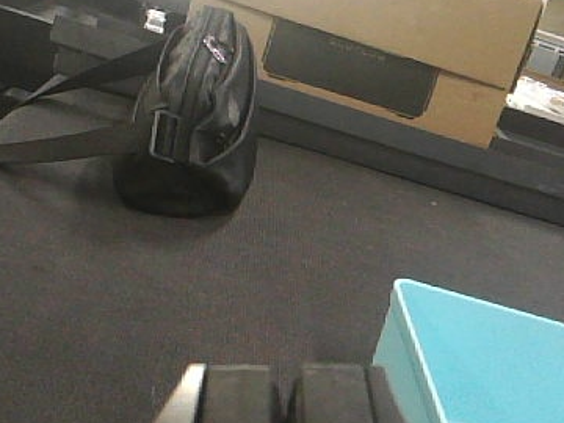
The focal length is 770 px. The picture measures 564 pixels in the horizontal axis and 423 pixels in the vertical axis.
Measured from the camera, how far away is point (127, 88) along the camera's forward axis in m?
1.035

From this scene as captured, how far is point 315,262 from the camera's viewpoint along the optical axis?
75.9 centimetres

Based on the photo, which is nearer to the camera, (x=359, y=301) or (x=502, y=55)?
(x=359, y=301)

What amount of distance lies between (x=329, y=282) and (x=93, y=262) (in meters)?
0.221

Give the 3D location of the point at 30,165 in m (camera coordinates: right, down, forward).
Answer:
(-0.251, -0.046, 0.774)

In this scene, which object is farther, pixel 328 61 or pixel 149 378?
pixel 328 61

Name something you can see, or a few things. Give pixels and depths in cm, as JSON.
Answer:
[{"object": "cardboard box", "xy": [367, 19], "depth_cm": 103.0}, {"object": "black bag", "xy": [193, 122], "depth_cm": 70.8}]

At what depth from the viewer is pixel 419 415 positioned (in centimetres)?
43.9

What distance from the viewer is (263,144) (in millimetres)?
1042

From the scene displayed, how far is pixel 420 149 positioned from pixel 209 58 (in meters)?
0.412

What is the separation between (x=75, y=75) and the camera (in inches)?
37.91

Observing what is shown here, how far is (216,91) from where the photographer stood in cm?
73.0

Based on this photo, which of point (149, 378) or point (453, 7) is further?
point (453, 7)

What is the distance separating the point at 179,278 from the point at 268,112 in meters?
0.450

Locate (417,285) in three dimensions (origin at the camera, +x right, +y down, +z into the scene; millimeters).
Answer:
(94, 52, 541)

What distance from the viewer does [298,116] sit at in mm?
1056

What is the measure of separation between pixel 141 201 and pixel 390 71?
45.9cm

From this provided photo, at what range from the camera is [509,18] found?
104.1 cm
